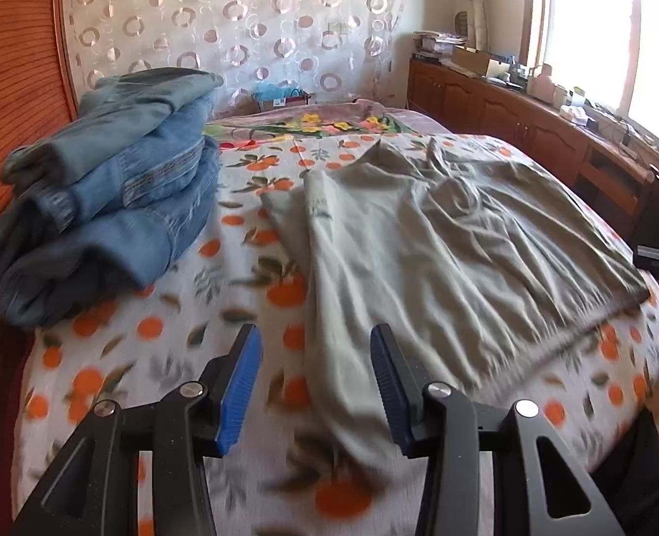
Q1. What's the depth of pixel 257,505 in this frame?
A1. 11.6 cm

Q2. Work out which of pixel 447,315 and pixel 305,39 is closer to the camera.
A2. Pixel 447,315

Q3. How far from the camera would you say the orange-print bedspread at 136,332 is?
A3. 18.2 cm

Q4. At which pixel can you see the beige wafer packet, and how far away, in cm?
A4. I can't find the beige wafer packet in this picture.

